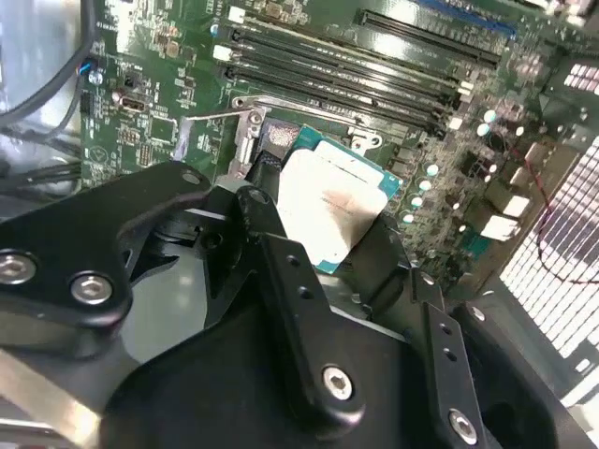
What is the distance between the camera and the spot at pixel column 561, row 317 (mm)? 220 mm
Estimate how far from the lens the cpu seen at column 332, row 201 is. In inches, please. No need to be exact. 6 in
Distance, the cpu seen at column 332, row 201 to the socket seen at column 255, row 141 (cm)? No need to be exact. 12 cm
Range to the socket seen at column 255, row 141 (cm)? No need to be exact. 25 cm
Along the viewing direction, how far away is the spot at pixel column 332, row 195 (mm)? 147 mm
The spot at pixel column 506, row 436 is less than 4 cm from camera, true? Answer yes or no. no
